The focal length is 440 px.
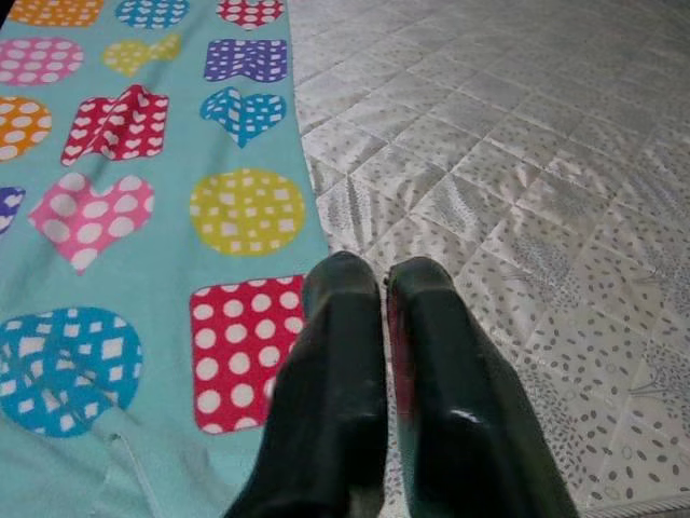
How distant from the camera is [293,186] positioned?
0.546m

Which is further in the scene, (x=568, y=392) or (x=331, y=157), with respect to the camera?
(x=331, y=157)

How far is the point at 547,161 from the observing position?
63.5 cm

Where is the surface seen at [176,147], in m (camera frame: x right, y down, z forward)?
(-0.222, -0.139, 0.568)

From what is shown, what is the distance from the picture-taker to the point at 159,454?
1.066 feet

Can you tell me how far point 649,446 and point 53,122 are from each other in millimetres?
765

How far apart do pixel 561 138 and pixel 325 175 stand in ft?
1.254

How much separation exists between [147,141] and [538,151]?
1.807 ft

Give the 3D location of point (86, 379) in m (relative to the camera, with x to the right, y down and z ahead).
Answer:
(-0.211, 0.101, 0.353)

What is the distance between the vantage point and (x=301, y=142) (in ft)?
1.988

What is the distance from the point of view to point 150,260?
454 mm

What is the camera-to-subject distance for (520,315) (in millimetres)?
463

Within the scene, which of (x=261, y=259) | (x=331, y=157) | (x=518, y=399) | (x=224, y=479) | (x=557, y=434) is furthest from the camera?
(x=331, y=157)

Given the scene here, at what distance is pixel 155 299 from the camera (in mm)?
426

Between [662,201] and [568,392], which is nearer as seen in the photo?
[568,392]

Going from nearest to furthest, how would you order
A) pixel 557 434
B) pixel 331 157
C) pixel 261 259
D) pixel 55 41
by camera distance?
pixel 557 434
pixel 261 259
pixel 331 157
pixel 55 41

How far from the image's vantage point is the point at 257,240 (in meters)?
0.487

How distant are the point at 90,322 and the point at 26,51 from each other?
521 millimetres

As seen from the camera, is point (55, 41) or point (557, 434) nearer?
point (557, 434)

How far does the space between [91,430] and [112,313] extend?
113 mm

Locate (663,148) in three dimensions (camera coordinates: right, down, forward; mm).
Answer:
(500, -167, 691)

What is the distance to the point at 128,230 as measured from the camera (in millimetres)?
476

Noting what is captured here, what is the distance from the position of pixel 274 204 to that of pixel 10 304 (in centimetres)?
27.6
